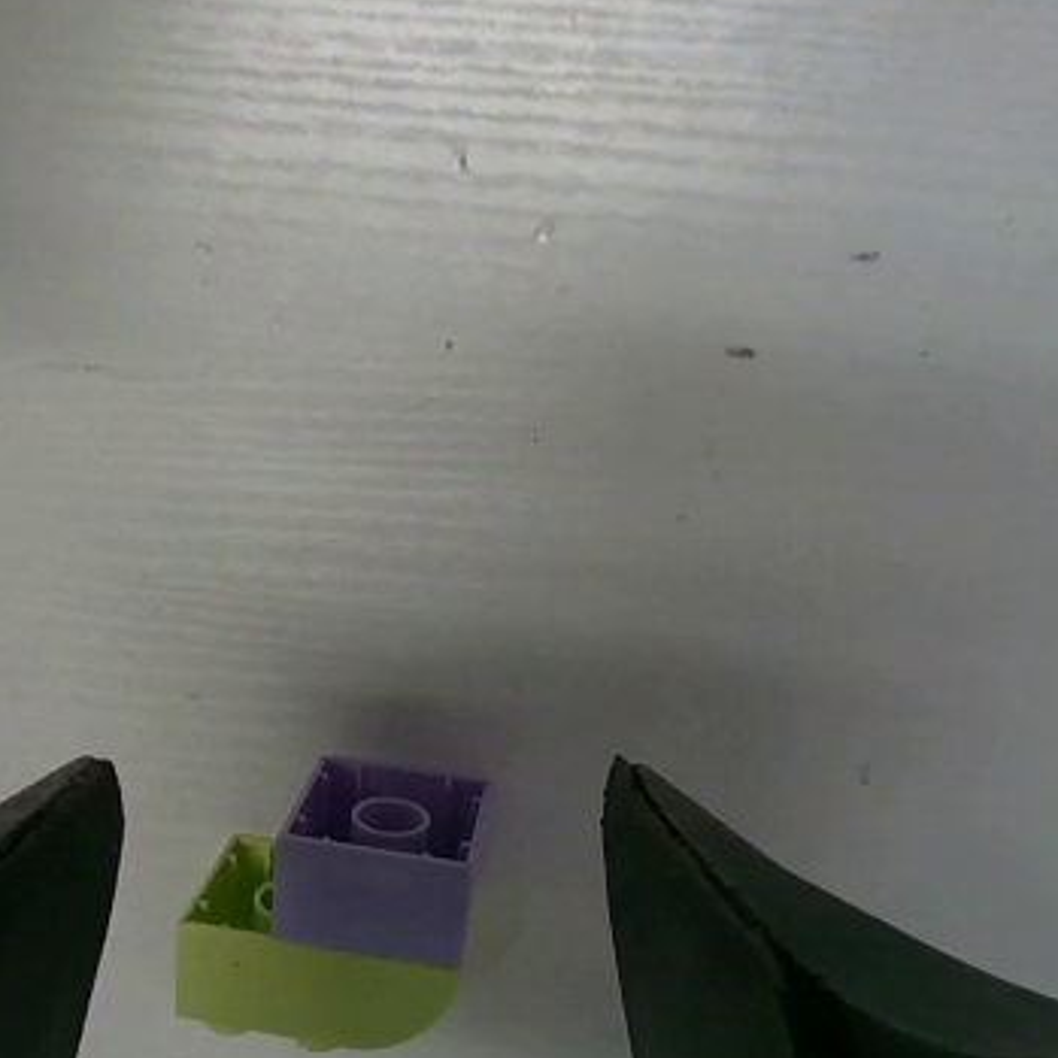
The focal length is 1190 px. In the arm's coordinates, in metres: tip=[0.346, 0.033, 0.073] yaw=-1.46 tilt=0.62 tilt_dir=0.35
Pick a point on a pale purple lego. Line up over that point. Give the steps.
Pale purple lego: at (380, 838)
Spot straight below the gripper: (431, 657)
Offset right in the picture ≈ -0.005 m
Offset up in the picture ≈ -0.024 m
Picture right, in the arm's axes = (cos(yaw), sin(yaw)) = (cos(-1.46), sin(-1.46)) = (0.111, -0.994)
Picture up, in the arm's axes = (-sin(yaw), cos(yaw)) = (0.994, 0.111)
Move = offset right · picture right + offset up · picture up = -0.005 · (0.111, -0.994) + (-0.024) · (0.994, 0.111) = (-0.024, 0.002) m
New position = tip + move = (0.346, 0.033) + (-0.024, 0.002) = (0.322, 0.035) m
Distance to move = √((-0.024)² + 0.002²) = 0.024 m
Lined up before the move (within 0.02 m)? 0.024 ≥ 0.02, so no
